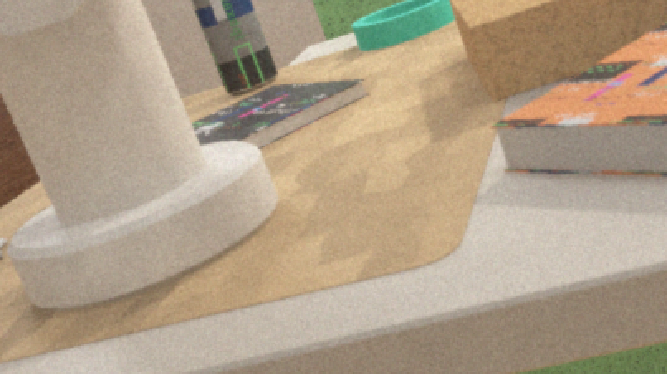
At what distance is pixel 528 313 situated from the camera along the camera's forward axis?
13.37 inches

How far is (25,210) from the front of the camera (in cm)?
77.9

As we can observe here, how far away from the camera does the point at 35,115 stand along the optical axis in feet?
1.613

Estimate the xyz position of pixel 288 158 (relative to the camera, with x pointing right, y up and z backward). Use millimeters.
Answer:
(-28, 19, -644)

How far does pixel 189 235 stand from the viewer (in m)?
0.483

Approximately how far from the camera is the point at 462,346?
0.349m

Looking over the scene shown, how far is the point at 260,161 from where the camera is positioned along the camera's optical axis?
20.92 inches

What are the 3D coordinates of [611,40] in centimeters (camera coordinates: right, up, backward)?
(16.5, 8.7, -58.3)

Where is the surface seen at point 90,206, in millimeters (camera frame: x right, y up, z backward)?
(-120, -9, -503)

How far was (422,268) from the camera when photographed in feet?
1.289

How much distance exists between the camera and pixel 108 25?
1.599 ft

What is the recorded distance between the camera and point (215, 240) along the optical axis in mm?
490
